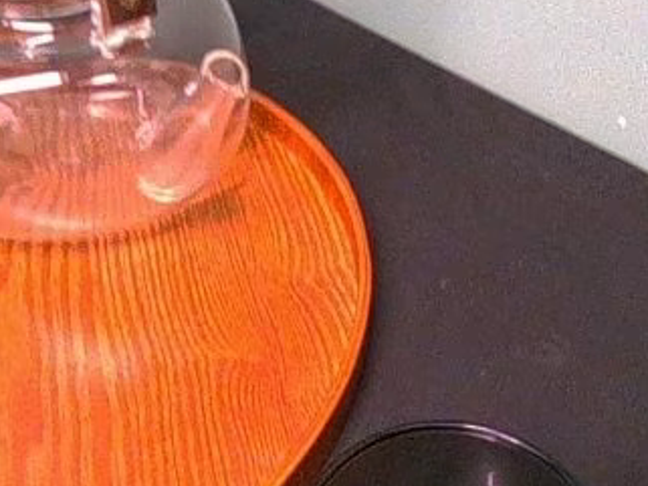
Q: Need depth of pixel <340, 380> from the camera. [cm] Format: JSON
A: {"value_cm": 24.3}
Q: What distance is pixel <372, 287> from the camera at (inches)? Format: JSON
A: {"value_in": 11.9}
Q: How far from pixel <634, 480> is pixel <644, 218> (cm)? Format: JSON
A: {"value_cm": 14.3}
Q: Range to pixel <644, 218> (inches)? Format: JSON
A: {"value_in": 13.3}
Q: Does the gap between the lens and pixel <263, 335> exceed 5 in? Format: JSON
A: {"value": true}
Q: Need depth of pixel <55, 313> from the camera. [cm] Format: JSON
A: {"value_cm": 28.7}
